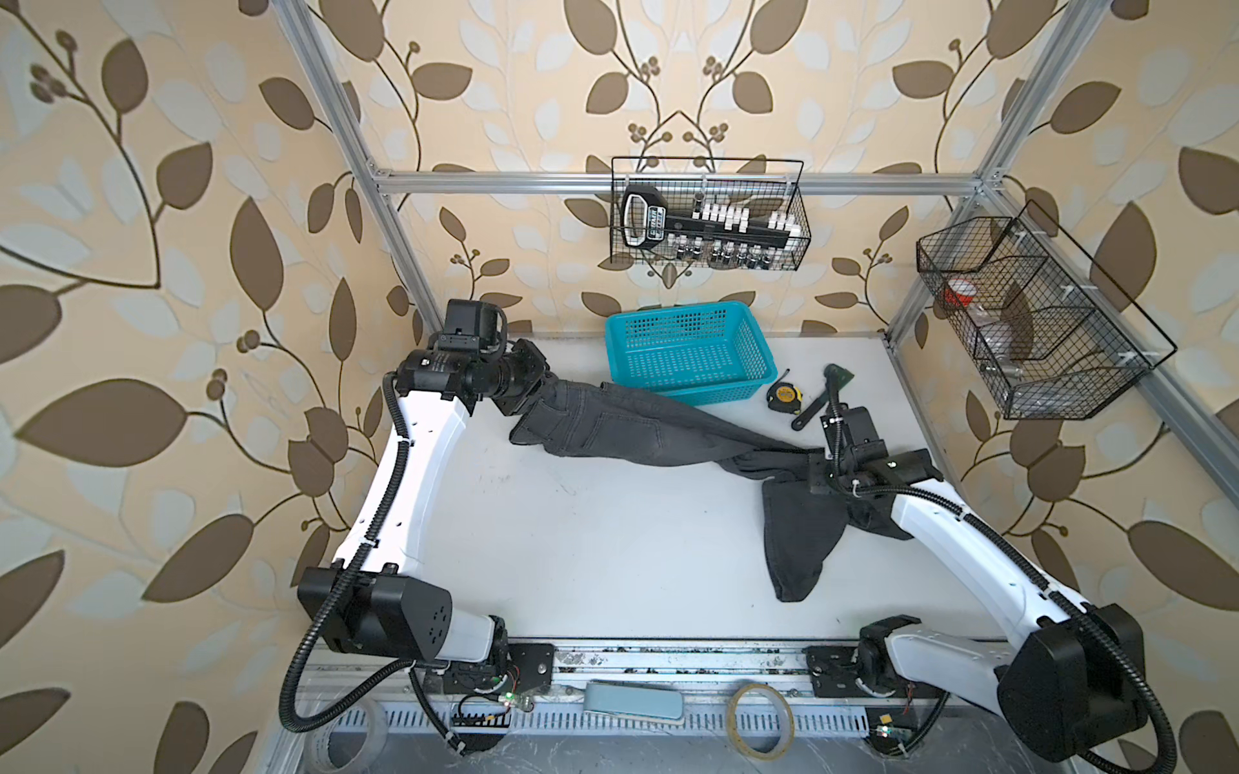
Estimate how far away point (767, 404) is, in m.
1.084
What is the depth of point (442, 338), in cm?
56.7
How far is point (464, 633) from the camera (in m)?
0.583
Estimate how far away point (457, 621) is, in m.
0.562
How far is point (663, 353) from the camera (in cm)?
119.7
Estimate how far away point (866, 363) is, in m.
1.167
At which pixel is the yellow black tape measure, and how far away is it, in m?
(784, 396), 1.066 m
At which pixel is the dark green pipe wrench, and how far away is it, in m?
(838, 375), 1.129 m
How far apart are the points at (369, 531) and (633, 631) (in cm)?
53.1
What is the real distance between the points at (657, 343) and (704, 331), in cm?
12.1
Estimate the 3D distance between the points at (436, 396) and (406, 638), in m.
0.223
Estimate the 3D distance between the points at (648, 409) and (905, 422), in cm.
63.3
